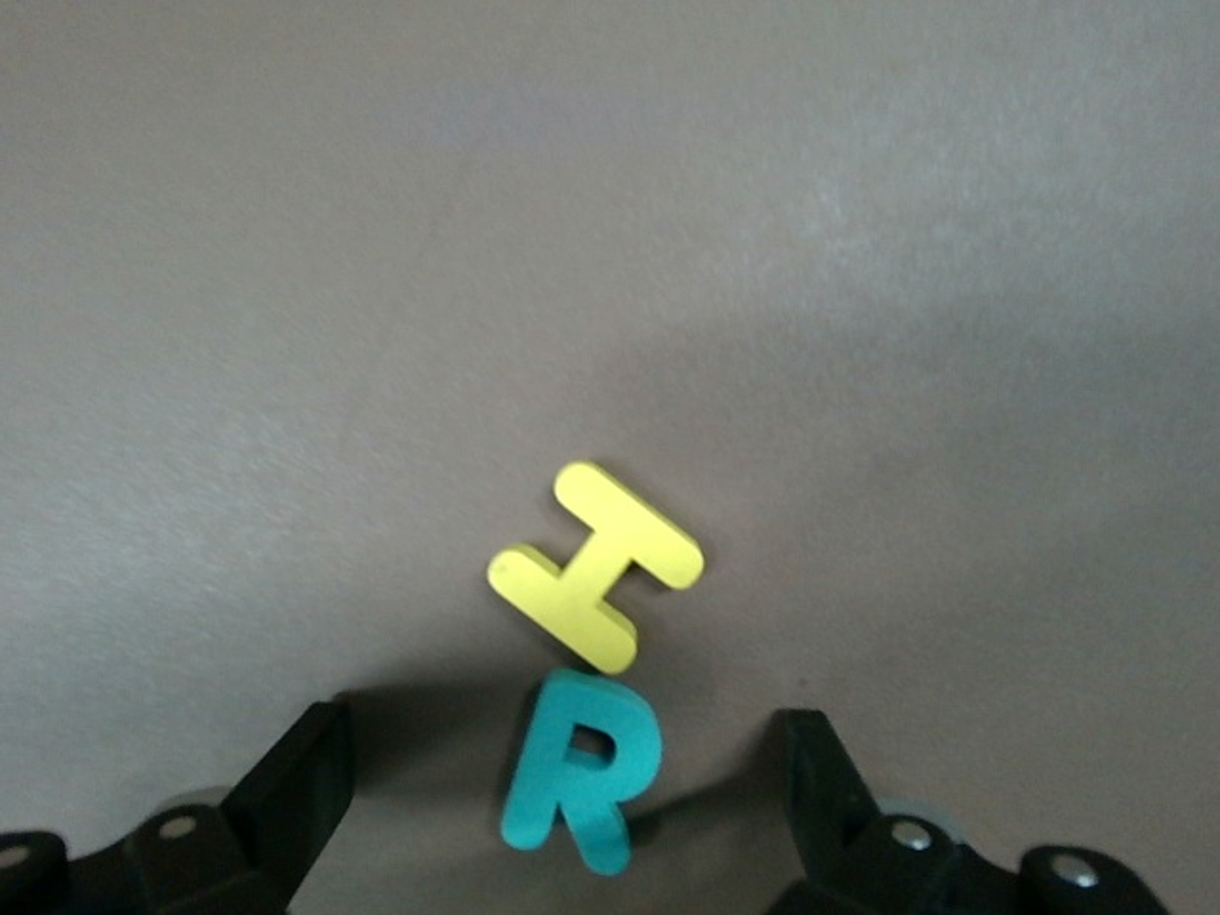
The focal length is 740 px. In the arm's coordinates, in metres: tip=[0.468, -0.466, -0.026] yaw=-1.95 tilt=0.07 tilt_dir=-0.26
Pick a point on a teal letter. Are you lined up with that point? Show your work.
Teal letter: at (565, 780)
Where the gripper would land: (569, 745)
Error right in the picture ≈ 0.002 m
Error up in the picture ≈ 0.004 m
Picture right, in the arm's axes = (cos(yaw), sin(yaw)) = (cos(-1.95), sin(-1.95)) = (-0.370, -0.929)
Picture up, in the arm's axes = (-sin(yaw), cos(yaw)) = (0.929, -0.370)
Move = error right * picture right + error up * picture up = 0.002 * (-0.370, -0.929) + 0.004 * (0.929, -0.370) = (0.003, -0.003) m
Target = tip + move = (0.468, -0.466) + (0.003, -0.003) = (0.471, -0.469) m
Length of the move = sqrt(0.003^2 + (-0.003)^2) = 0.004 m
Lined up (within 0.02 m)? 0.004 < 0.02, so yes
